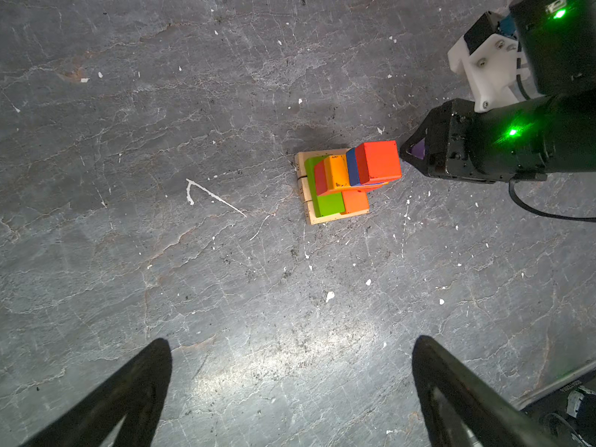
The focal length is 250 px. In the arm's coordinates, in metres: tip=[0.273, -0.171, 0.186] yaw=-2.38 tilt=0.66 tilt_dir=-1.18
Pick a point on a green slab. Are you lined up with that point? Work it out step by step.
Green slab: at (326, 203)
Spot straight below the gripper: (245, 289)
Offset right in the image ≈ 0.079 m
Offset up in the image ≈ 0.083 m
Image right, in the arm's axes = (cos(yaw), sin(yaw)) = (cos(-2.38), sin(-2.38)) = (-0.724, -0.690)
Image up, in the arm's axes = (-sin(yaw), cos(yaw)) = (0.690, -0.724)
Move = offset right * image right + offset up * image up = 0.079 * (-0.724, -0.690) + 0.083 * (0.690, -0.724) = (0.000, -0.115) m
Target = tip + move = (0.273, -0.171) + (0.000, -0.115) = (0.273, -0.286) m
Distance to move = sqrt(0.000^2 + (-0.115)^2) = 0.115 m
Lined up (within 0.02 m)? 0.115 >= 0.02, so no
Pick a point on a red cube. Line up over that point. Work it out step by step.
Red cube: at (379, 160)
Spot straight below the gripper: (245, 289)
Offset right in the image ≈ 0.093 m
Offset up in the image ≈ 0.103 m
Image right, in the arm's axes = (cos(yaw), sin(yaw)) = (cos(-2.38), sin(-2.38)) = (-0.724, -0.690)
Image up, in the arm's axes = (-sin(yaw), cos(yaw)) = (0.690, -0.724)
Move = offset right * image right + offset up * image up = 0.093 * (-0.724, -0.690) + 0.103 * (0.690, -0.724) = (0.004, -0.139) m
Target = tip + move = (0.273, -0.171) + (0.004, -0.139) = (0.277, -0.310) m
Distance to move = sqrt(0.004^2 + (-0.139)^2) = 0.139 m
Lined up before the move (within 0.02 m)? 0.139 >= 0.02, so no
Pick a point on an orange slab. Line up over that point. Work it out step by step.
Orange slab: at (356, 201)
Spot straight below the gripper: (245, 289)
Offset right in the image ≈ 0.115 m
Offset up in the image ≈ 0.087 m
Image right, in the arm's axes = (cos(yaw), sin(yaw)) = (cos(-2.38), sin(-2.38)) = (-0.724, -0.690)
Image up, in the arm's axes = (-sin(yaw), cos(yaw)) = (0.690, -0.724)
Move = offset right * image right + offset up * image up = 0.115 * (-0.724, -0.690) + 0.087 * (0.690, -0.724) = (-0.023, -0.142) m
Target = tip + move = (0.273, -0.171) + (-0.023, -0.142) = (0.250, -0.313) m
Distance to move = sqrt((-0.023)^2 + (-0.142)^2) = 0.144 m
Lined up before the move (within 0.02 m)? 0.144 >= 0.02, so no
